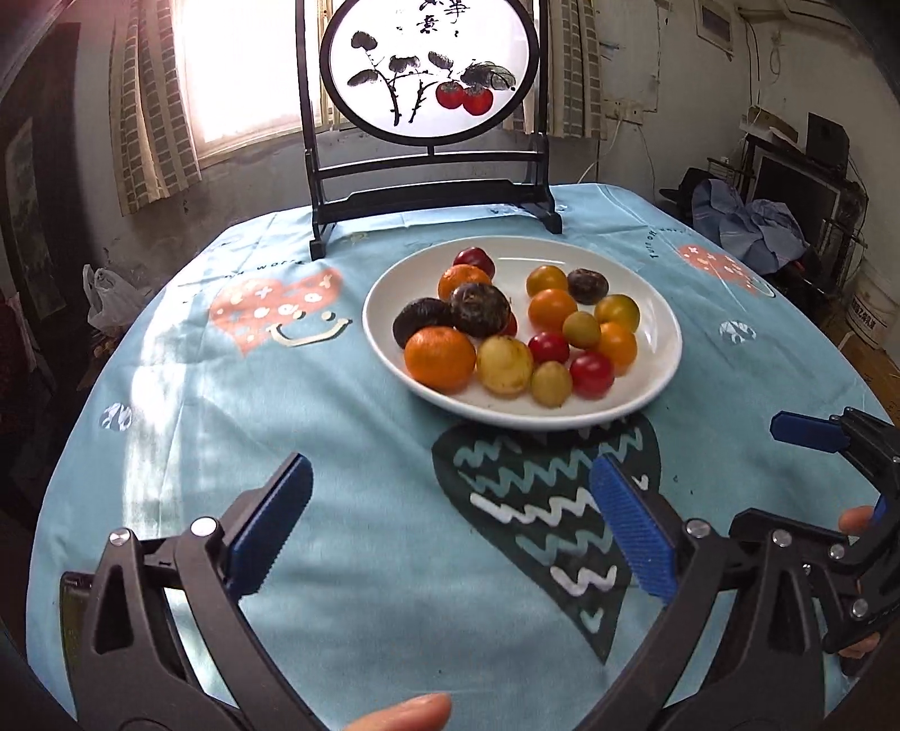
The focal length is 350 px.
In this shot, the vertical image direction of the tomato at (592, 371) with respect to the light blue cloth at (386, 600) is up.
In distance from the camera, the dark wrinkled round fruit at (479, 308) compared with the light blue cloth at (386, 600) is farther.
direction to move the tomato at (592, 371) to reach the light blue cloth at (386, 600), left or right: left
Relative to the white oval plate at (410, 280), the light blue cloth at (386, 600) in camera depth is closer.
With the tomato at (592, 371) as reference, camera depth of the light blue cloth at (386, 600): closer.
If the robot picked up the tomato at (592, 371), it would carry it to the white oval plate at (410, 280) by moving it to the left in the frame.
